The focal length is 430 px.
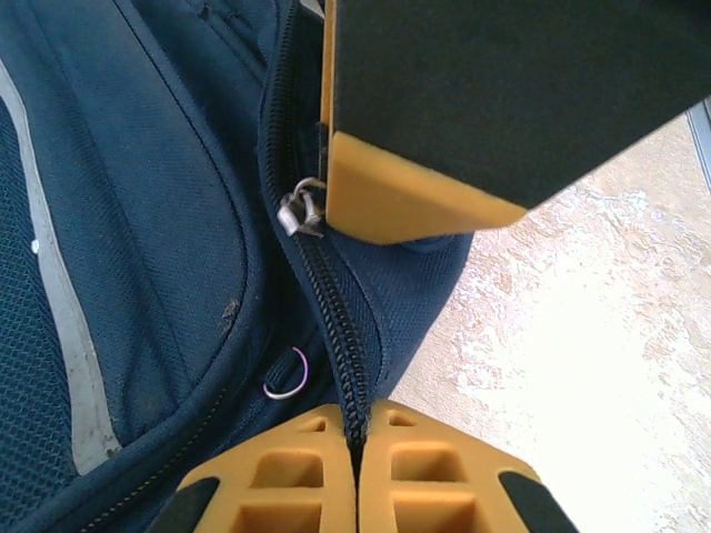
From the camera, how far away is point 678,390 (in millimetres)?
159

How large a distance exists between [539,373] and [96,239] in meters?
0.158

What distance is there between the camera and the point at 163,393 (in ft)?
0.344

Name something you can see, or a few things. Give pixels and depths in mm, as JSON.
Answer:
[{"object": "bag", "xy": [168, 222], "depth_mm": 124}, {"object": "metal zipper slider", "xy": [298, 212], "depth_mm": 96}]

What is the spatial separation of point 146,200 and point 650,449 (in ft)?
0.616

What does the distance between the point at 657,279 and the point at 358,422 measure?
16.2cm

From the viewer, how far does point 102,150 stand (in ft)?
0.456

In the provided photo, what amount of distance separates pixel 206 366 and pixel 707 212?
0.708 feet

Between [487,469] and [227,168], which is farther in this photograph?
[227,168]

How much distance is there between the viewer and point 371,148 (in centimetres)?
6.2

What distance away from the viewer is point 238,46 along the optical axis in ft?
0.502

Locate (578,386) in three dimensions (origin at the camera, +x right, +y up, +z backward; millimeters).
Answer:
(85, -46, -161)

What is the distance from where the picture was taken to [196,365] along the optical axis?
104 mm

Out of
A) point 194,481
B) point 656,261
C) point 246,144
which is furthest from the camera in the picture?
point 656,261

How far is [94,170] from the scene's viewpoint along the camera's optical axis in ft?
0.443

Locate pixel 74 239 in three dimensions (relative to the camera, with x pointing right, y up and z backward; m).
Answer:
(-0.080, 0.007, -0.124)

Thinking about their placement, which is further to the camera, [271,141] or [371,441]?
[271,141]

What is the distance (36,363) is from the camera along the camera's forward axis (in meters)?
0.116
